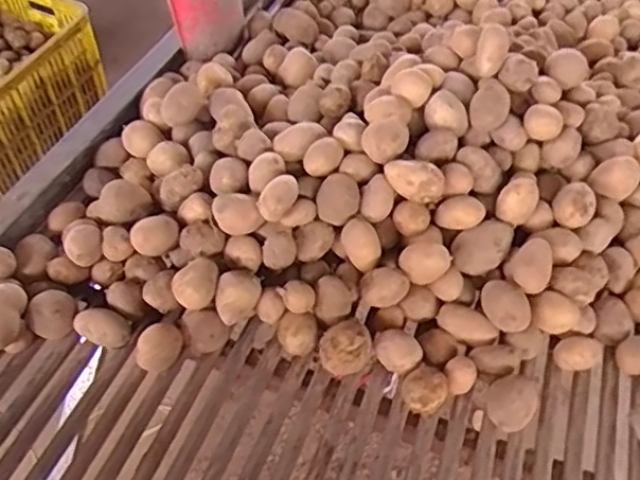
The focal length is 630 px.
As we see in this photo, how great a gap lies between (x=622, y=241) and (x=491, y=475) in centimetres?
34.5

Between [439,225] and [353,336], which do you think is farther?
[439,225]

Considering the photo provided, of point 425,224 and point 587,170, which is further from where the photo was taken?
point 587,170

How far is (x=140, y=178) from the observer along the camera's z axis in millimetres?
806

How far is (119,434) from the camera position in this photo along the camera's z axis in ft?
2.06

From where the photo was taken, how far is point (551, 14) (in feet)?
3.78

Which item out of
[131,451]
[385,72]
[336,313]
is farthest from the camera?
[385,72]

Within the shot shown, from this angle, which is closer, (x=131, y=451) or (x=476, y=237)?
(x=131, y=451)

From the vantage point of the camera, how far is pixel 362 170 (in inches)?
29.36

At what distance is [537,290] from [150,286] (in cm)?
42.8

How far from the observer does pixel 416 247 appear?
2.279 feet

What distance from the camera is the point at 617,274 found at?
74.7cm

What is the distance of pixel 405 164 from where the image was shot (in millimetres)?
718

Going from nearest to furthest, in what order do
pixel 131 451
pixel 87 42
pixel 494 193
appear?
1. pixel 131 451
2. pixel 494 193
3. pixel 87 42

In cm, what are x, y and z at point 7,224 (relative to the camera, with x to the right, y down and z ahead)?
(-36.1, -1.8, 71.3)

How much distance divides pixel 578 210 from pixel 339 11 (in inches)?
23.80

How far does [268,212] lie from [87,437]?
0.30 m

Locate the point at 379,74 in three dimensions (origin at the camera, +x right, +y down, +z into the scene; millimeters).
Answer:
(80, -221, 860)

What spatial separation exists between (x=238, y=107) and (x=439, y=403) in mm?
431

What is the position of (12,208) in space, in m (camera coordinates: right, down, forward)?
(-0.357, -0.037, 0.715)

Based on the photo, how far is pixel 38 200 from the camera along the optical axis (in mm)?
749

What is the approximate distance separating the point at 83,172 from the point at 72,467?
37.7 cm

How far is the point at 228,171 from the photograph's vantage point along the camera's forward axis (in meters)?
0.74
